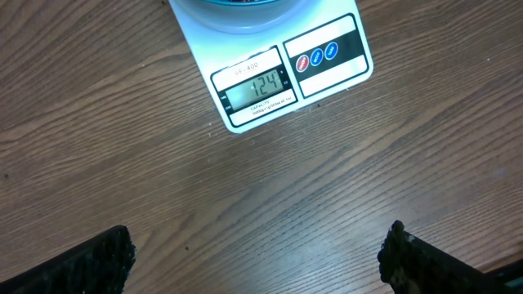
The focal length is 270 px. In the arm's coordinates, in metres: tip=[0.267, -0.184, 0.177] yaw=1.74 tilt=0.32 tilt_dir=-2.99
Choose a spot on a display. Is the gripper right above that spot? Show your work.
Display: at (262, 86)
Where the gripper would land: (260, 155)
Gap right in the image: about 0.002 m
Gap up in the image: about 0.070 m
Image right, in the arm's axes = (cos(yaw), sin(yaw)) = (cos(1.74), sin(1.74)) = (-0.168, 0.986)
Image up, in the arm's axes = (-sin(yaw), cos(yaw)) = (-0.986, -0.168)
Move = gap right * image right + gap up * image up = 0.002 * (-0.168, 0.986) + 0.070 * (-0.986, -0.168) = (-0.069, -0.010) m
New position = tip + move = (0.267, -0.184) + (-0.069, -0.010) = (0.198, -0.194) m
Length of the move = sqrt((-0.069)^2 + (-0.010)^2) = 0.070 m
Lined up (within 0.02 m)? 0.070 >= 0.02, so no
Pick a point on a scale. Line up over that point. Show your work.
Scale: at (280, 50)
Where the gripper would land: (260, 155)
Gap right in the image: about 0.018 m
Gap up in the image: about 0.103 m
Image right, in the arm's axes = (cos(yaw), sin(yaw)) = (cos(1.74), sin(1.74)) = (-0.168, 0.986)
Image up, in the arm's axes = (-sin(yaw), cos(yaw)) = (-0.986, -0.168)
Move = gap right * image right + gap up * image up = 0.018 * (-0.168, 0.986) + 0.103 * (-0.986, -0.168) = (-0.105, 0.000) m
New position = tip + move = (0.267, -0.184) + (-0.105, 0.000) = (0.162, -0.184) m
Length of the move = sqrt((-0.105)^2 + 0.000^2) = 0.105 m
Lined up already (within 0.02 m)? 0.105 >= 0.02, so no
